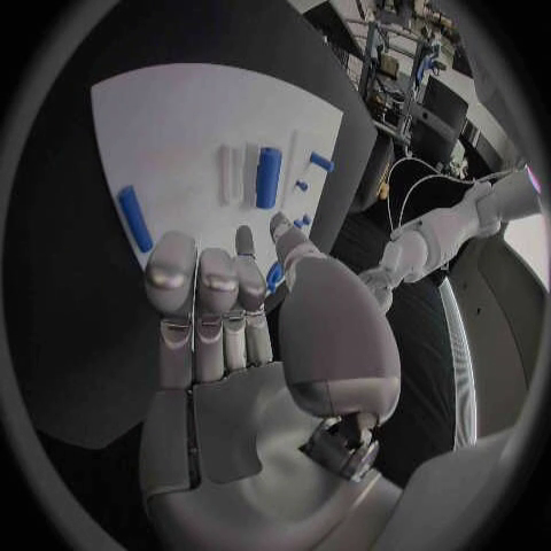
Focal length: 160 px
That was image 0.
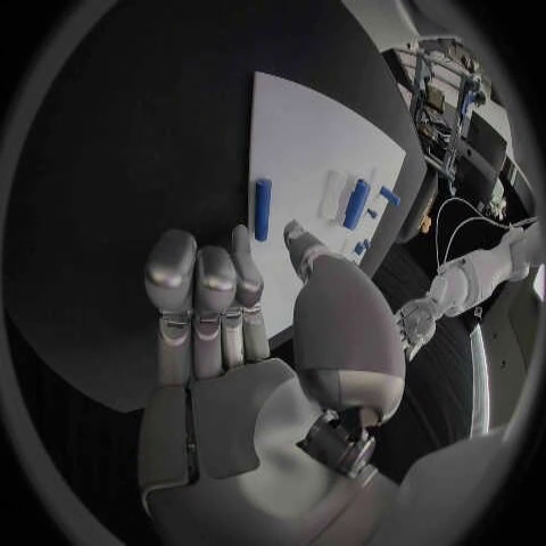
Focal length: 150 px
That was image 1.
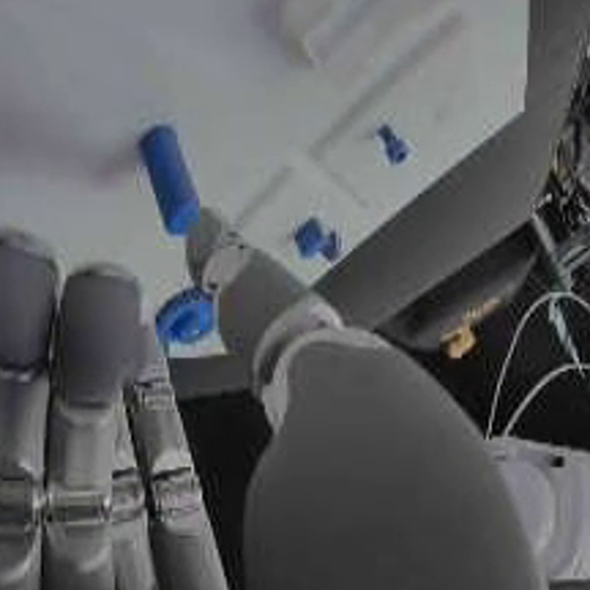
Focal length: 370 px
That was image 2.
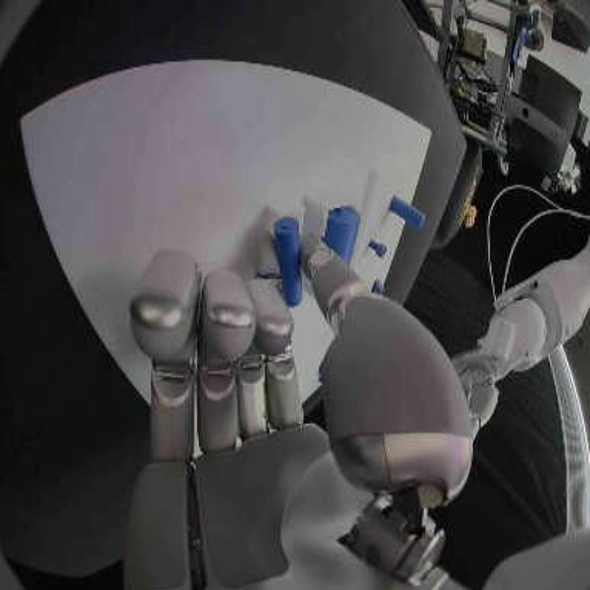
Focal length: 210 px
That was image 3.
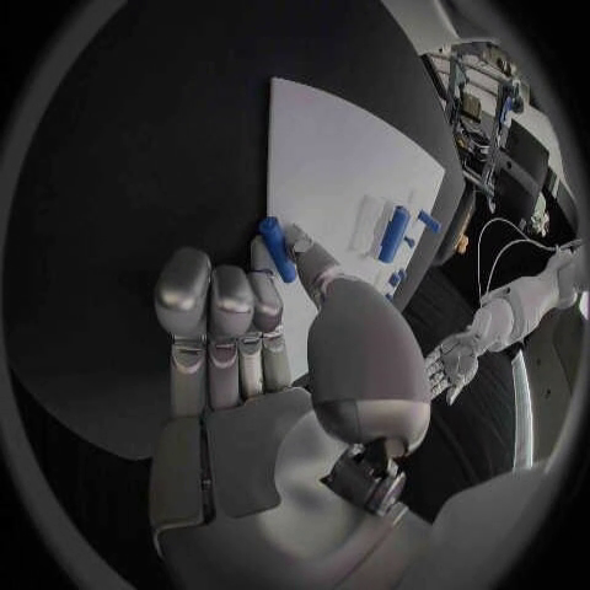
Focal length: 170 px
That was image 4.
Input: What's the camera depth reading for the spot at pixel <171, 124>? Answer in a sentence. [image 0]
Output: The depth of the spot at pixel <171, 124> is 3.6 inches.
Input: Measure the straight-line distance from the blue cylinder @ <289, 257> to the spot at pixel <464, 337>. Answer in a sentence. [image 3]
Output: The vector from the blue cylinder @ <289, 257> to the spot at pixel <464, 337> has a length of 68.8 inches.
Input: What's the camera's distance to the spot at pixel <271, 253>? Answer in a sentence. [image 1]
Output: Looking through the camera, the spot at pixel <271, 253> is about 8.1 inches away.
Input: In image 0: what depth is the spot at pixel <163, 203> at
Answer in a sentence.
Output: The depth of the spot at pixel <163, 203> is 4.9 inches.
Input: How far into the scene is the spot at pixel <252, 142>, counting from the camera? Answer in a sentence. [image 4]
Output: The distance between the lens and the spot at pixel <252, 142> is 3.4 inches.
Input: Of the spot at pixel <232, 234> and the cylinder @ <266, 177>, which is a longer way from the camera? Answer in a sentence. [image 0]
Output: Checking the spot at pixel <232, 234> against the cylinder @ <266, 177>, the farther from the camera turns out to be the spot at pixel <232, 234>.
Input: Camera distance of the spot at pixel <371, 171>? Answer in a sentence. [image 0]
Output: The depth of the spot at pixel <371, 171> is 42.2 inches.
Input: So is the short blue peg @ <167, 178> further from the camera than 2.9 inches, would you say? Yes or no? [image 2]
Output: yes
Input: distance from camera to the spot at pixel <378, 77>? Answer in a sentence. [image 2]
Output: The camera is separated from the spot at pixel <378, 77> by 8.1 inches.
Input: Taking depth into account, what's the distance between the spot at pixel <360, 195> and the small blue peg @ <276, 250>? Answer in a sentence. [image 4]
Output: Between the spot at pixel <360, 195> and the small blue peg @ <276, 250>, the distance is 4.1 inches.
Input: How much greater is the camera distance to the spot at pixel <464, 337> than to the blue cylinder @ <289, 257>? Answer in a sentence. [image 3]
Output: Along the optical axis, the spot at pixel <464, 337> is offset behind the blue cylinder @ <289, 257> by 44.4 inches.
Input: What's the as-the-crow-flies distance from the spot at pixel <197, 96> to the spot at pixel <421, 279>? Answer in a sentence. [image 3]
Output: The segment joining the spot at pixel <197, 96> and the spot at pixel <421, 279> has a length of 76.4 inches.
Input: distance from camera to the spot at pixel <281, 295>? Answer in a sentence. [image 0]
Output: Looking through the camera, the spot at pixel <281, 295> is about 22.7 inches away.
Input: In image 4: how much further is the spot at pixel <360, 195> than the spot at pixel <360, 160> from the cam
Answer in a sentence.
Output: The spot at pixel <360, 195> is farther from the camera than the spot at pixel <360, 160> by 1.0 inches.
